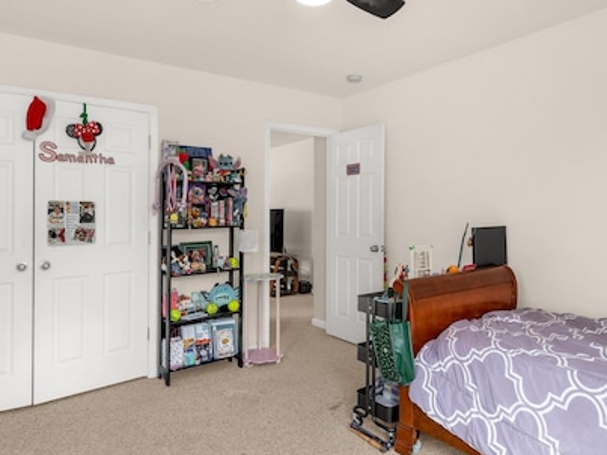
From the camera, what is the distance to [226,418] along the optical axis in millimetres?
2798

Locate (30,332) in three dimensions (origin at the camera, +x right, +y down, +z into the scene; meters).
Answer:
(-1.83, 0.70, 3.06)

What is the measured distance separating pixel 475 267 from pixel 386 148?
4.84 feet

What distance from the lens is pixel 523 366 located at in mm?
1871

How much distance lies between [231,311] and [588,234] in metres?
2.64

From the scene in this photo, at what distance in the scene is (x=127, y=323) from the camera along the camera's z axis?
342 cm

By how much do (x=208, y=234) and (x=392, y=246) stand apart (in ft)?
5.38

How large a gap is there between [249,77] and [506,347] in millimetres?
2981

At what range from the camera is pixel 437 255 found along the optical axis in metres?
3.55

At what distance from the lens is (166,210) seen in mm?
3339

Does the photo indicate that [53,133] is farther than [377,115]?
No

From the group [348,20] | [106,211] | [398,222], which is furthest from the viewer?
[398,222]

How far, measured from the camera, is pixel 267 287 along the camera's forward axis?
4.00 meters

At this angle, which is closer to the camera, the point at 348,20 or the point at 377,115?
the point at 348,20

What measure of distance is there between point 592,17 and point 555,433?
2363 millimetres

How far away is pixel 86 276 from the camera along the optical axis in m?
3.25

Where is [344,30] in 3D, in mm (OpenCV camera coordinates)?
(274, -1296, 2829)

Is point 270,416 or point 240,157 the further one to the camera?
point 240,157

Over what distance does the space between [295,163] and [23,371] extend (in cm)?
490

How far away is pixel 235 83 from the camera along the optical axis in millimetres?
3851

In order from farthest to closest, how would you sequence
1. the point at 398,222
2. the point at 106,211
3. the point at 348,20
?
the point at 398,222
the point at 106,211
the point at 348,20

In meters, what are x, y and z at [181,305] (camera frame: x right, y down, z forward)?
(-0.95, 0.61, 3.50)

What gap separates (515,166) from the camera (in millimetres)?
2990
